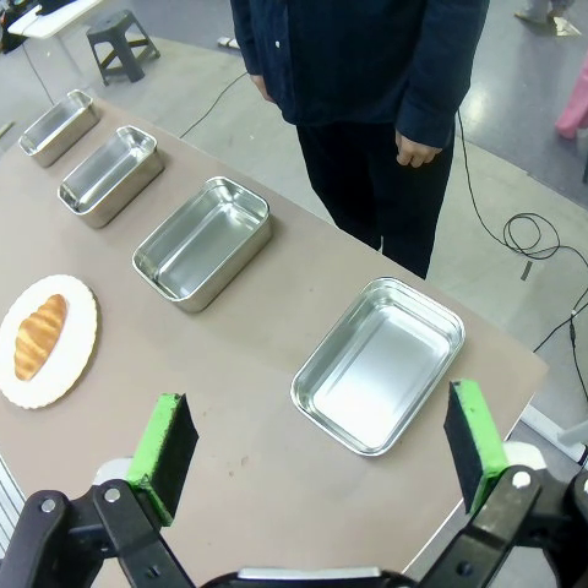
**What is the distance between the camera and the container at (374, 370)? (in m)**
0.504

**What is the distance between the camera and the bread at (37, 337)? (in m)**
0.576

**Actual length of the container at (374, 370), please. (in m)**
0.184

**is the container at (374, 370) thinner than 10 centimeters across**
no

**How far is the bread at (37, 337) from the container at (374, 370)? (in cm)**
48.5

